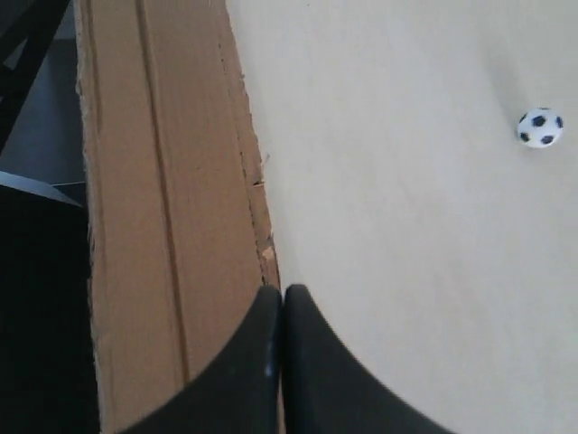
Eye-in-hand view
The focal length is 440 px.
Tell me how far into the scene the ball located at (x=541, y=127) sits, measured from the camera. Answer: approximately 42.8 cm
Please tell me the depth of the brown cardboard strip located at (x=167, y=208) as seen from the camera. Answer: approximately 31.1 cm
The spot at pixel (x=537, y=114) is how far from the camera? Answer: approximately 43.1 cm
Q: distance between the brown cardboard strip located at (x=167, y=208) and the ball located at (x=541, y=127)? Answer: approximately 35.3 cm
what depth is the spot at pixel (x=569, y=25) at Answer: approximately 50.0 cm
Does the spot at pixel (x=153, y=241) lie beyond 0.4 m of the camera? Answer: no
